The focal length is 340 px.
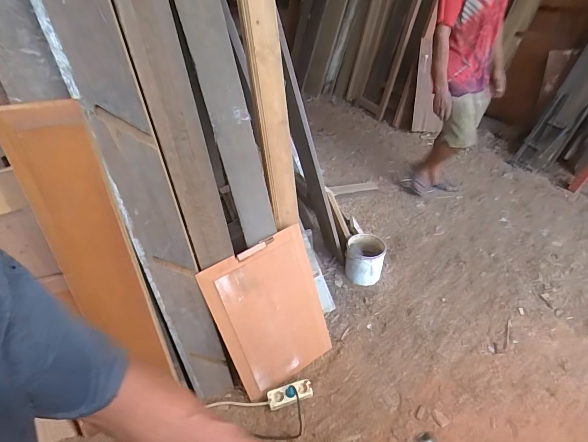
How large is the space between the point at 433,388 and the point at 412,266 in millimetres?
621

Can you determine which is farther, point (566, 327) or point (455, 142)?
point (455, 142)

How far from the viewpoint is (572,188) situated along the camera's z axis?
6.948 feet

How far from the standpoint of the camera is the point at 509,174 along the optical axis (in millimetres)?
2386

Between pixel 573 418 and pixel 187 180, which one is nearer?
pixel 187 180

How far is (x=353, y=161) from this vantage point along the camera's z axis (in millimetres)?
2640

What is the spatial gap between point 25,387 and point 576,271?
6.774ft

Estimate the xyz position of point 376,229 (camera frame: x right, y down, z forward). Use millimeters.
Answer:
(475, 51, 1990)

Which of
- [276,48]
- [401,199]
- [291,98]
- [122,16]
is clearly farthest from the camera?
[401,199]

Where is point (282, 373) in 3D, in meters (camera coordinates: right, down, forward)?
(-0.043, 0.553, 1.247)

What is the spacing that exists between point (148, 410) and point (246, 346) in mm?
798

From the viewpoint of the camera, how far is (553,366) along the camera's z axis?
1291mm

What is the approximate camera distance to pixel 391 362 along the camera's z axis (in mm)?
1343

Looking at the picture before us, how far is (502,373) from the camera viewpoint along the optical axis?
50.80 inches

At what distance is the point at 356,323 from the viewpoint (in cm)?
147.5

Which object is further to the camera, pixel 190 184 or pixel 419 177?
pixel 419 177

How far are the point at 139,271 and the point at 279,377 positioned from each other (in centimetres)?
64.3

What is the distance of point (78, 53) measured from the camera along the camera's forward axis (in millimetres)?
663

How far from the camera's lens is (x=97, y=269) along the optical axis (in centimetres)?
88.2

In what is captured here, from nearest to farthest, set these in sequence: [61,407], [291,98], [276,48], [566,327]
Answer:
[61,407] → [276,48] → [291,98] → [566,327]

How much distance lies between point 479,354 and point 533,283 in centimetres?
51.1

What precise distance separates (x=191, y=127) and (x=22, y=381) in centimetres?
68.0

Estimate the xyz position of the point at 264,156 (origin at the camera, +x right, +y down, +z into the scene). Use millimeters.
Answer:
(-86, -188, 1010)
